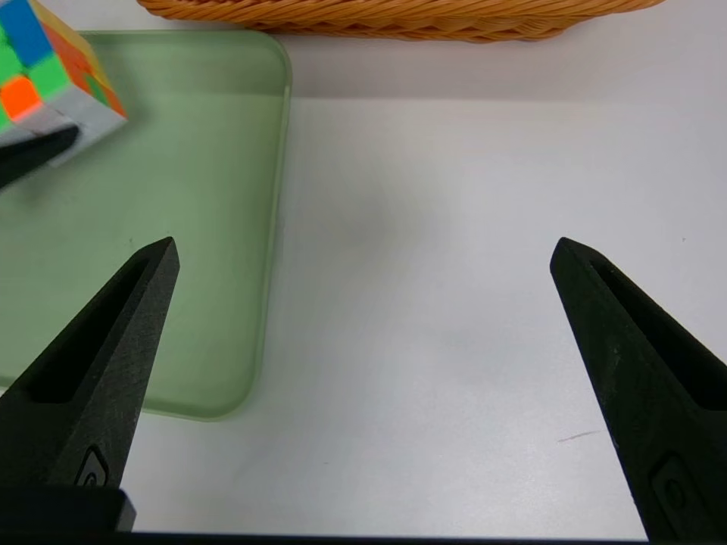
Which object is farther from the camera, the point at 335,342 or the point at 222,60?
the point at 222,60

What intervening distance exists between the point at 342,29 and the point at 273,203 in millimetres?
125

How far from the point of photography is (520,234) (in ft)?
1.045

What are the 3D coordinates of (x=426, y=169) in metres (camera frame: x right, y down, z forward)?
(0.041, -0.068, 0.328)

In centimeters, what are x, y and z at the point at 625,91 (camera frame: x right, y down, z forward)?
(16.4, -11.4, 32.3)

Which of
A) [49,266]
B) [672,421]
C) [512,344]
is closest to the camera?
[672,421]

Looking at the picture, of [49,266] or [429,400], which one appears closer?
[429,400]

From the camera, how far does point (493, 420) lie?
307mm

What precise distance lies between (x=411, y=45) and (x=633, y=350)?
304 millimetres

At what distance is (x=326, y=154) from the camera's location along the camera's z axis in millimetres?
334

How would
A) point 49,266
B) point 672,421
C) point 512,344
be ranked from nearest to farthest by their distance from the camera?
1. point 672,421
2. point 512,344
3. point 49,266

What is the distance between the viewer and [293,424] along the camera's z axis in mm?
317

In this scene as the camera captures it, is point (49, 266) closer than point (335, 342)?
No

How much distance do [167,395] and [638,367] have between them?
0.308m

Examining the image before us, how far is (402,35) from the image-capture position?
0.330 meters

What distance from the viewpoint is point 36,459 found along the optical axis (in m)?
0.061

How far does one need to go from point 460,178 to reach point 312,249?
10.7 centimetres

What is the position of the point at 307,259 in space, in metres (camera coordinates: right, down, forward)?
(-0.038, -0.009, 0.328)

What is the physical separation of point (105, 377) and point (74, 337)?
11 millimetres

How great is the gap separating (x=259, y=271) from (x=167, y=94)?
0.150 meters

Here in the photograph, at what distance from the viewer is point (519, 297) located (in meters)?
0.314

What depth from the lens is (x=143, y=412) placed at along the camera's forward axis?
0.325 meters

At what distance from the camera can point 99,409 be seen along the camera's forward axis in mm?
74
